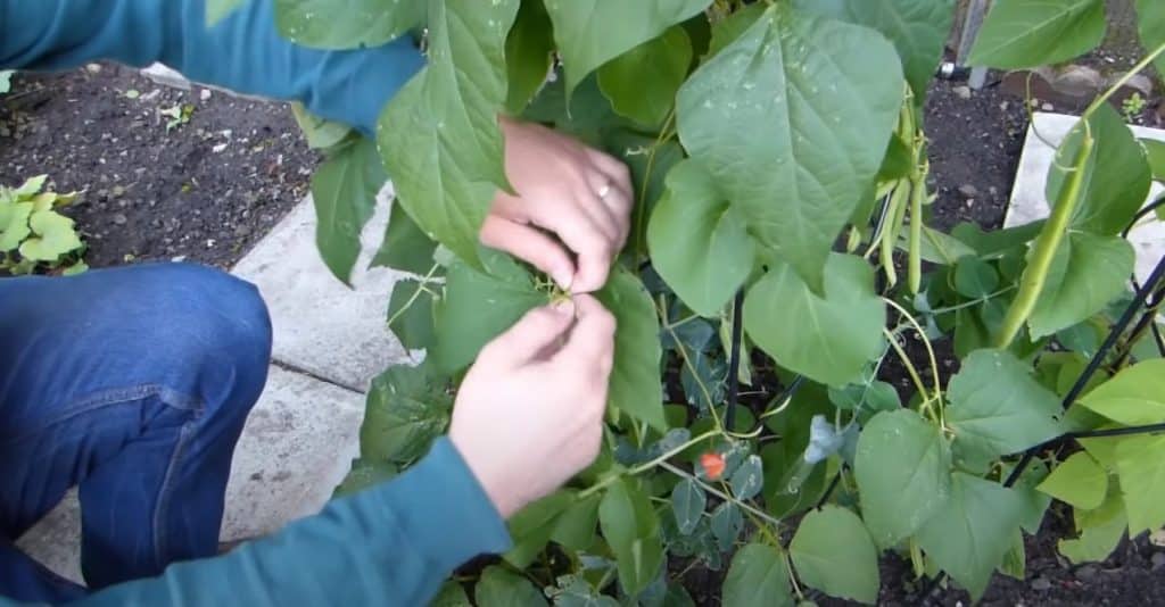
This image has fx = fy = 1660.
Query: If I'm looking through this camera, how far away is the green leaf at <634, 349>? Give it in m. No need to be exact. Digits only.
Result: 1.12
